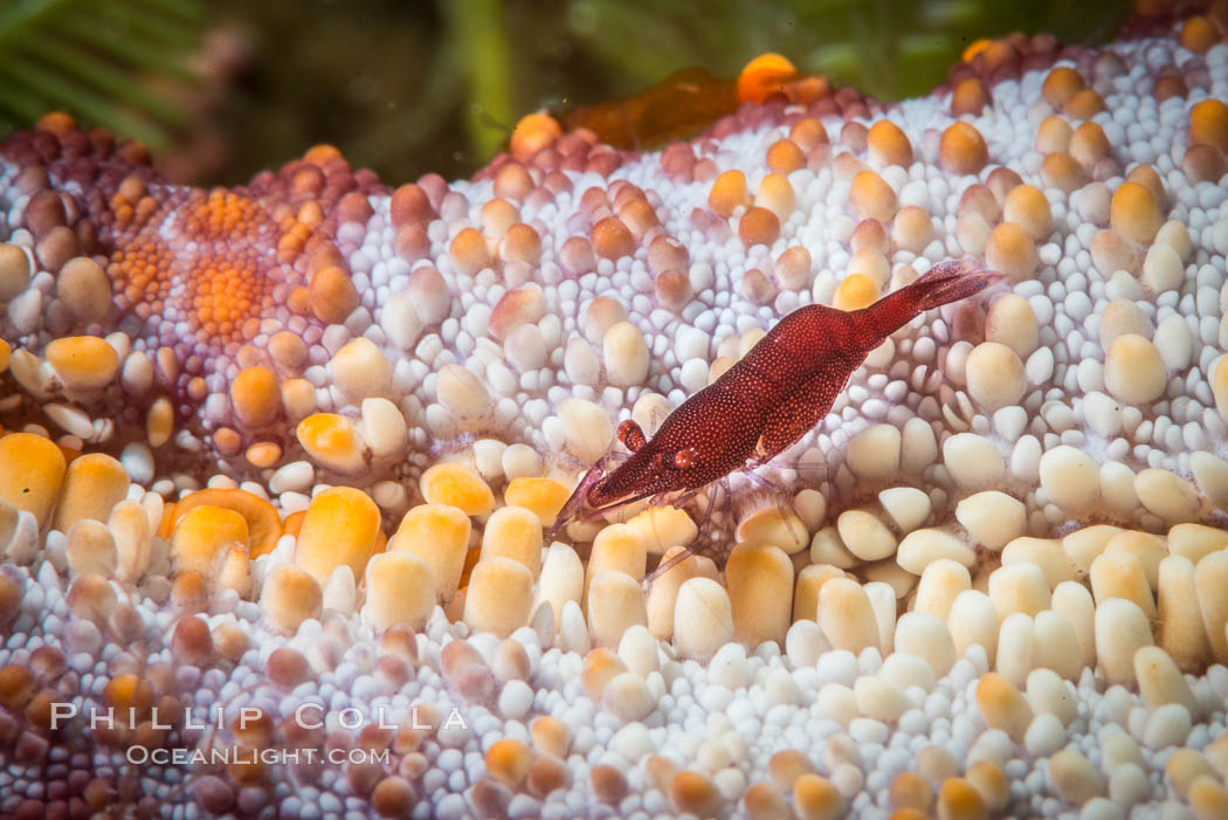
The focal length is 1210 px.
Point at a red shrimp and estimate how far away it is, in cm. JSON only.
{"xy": [761, 397], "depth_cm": 4.8}
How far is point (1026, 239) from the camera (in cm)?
5.0
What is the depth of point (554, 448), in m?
0.052
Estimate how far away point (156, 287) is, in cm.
5.5
